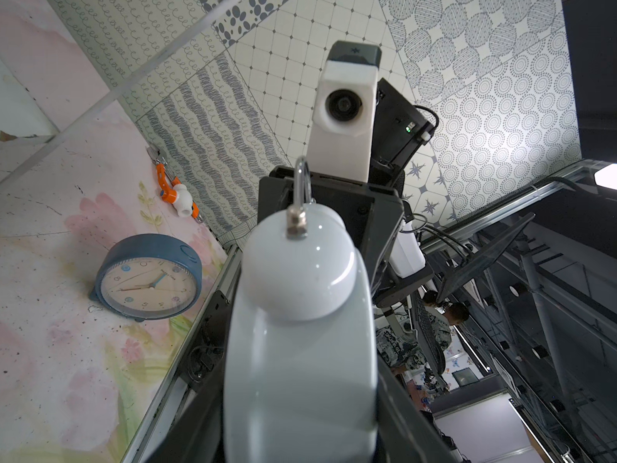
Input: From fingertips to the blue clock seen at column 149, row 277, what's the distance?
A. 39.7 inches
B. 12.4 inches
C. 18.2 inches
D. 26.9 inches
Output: B. 12.4 inches
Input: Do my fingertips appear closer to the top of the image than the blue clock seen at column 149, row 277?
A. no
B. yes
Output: A. no
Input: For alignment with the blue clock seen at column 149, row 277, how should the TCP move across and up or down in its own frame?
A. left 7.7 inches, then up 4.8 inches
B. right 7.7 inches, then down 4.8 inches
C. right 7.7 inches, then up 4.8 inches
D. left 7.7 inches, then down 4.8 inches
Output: D. left 7.7 inches, then down 4.8 inches
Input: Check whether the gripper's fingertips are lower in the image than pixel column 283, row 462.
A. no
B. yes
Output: A. no
